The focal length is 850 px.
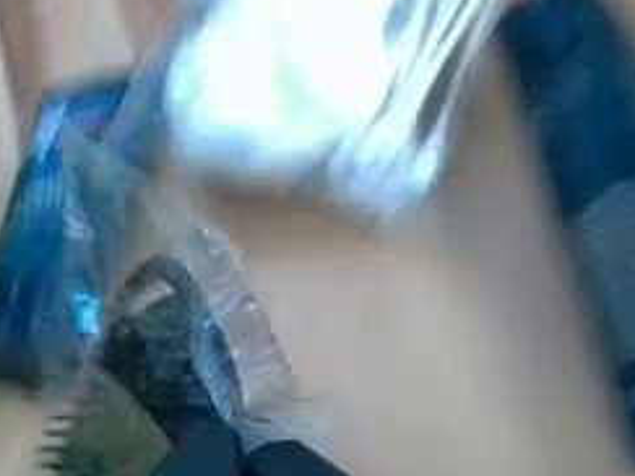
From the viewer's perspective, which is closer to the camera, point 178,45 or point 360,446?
point 360,446

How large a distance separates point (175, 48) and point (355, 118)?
58 millimetres

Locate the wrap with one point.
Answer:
(173,342)

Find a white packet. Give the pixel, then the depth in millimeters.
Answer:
(326, 55), 206 millimeters

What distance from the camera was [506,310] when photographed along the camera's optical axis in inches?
7.65

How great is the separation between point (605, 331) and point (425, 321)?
0.122 ft

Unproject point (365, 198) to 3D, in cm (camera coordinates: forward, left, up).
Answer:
(19.7, -1.0, 0.9)

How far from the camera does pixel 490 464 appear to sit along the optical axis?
7.02 inches

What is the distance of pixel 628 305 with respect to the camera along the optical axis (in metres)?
0.177

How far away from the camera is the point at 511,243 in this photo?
20.2 cm

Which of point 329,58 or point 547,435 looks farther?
point 329,58

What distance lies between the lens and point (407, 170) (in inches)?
7.79

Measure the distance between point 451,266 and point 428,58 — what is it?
0.166 ft

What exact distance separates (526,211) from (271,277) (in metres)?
0.060

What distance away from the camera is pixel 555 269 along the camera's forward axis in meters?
0.197

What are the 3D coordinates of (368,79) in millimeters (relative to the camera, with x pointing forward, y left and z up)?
(204, -11, 36)

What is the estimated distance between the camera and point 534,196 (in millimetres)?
206

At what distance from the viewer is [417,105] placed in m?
0.206

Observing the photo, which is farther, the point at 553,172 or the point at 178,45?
the point at 178,45
